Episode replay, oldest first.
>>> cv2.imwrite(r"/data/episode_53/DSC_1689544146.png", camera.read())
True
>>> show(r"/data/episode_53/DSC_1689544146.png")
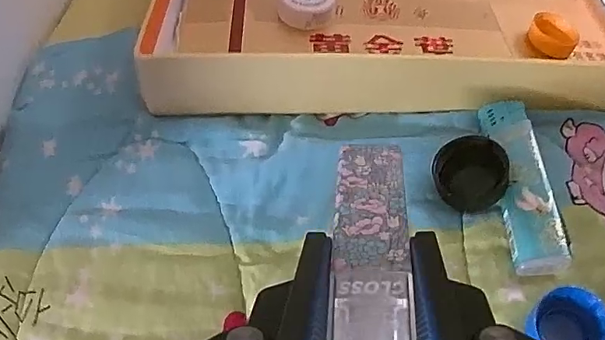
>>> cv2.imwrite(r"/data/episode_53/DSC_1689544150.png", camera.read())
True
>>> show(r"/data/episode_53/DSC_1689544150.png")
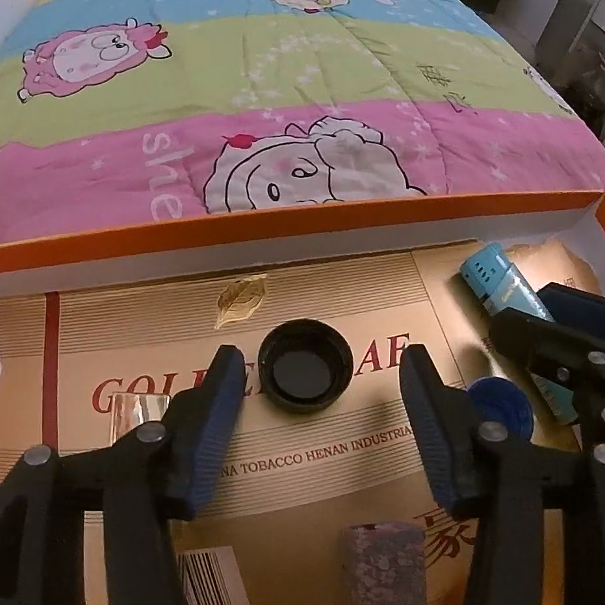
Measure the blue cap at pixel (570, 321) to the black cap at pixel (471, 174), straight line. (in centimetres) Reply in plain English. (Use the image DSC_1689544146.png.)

That's roughly 6.9 cm.

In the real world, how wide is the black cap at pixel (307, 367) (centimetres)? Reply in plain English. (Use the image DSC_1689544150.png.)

The black cap at pixel (307, 367): about 3.0 cm.

